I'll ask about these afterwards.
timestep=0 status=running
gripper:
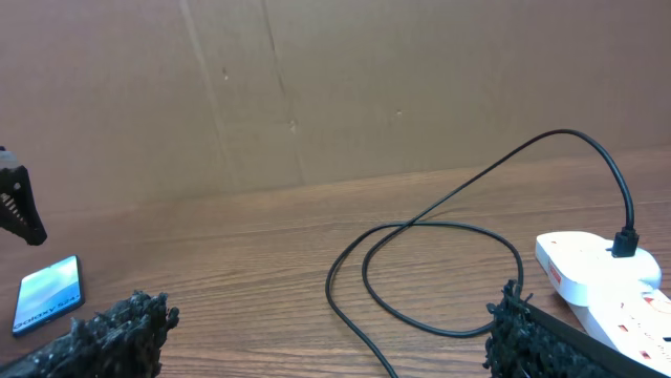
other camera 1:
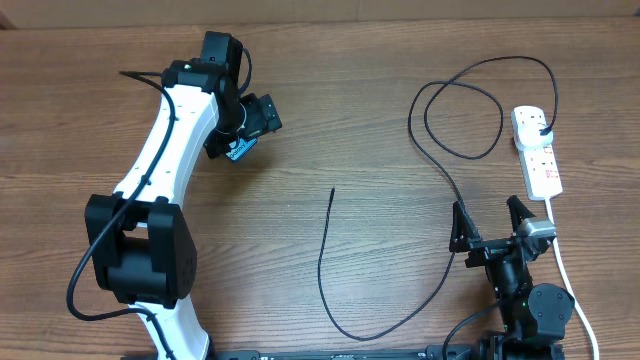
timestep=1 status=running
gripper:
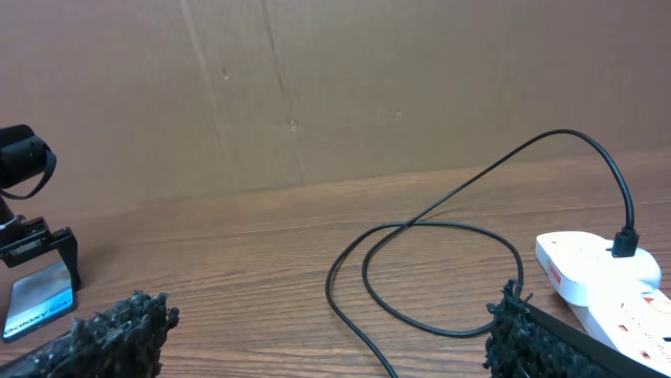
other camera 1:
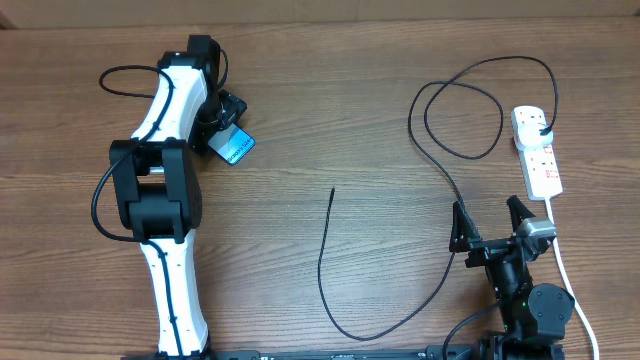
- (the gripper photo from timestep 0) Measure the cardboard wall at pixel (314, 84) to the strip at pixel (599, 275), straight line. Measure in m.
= 0.472
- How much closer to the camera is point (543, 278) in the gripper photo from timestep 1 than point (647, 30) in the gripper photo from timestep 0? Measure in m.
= 0.149
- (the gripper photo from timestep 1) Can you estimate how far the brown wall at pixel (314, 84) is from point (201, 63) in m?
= 0.206
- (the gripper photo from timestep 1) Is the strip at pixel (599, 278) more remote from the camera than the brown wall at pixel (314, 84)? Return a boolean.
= False
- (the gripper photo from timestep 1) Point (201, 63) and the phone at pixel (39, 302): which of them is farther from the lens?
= point (201, 63)
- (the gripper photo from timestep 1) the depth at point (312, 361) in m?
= 0.303
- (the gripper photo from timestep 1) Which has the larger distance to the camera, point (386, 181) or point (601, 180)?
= point (386, 181)
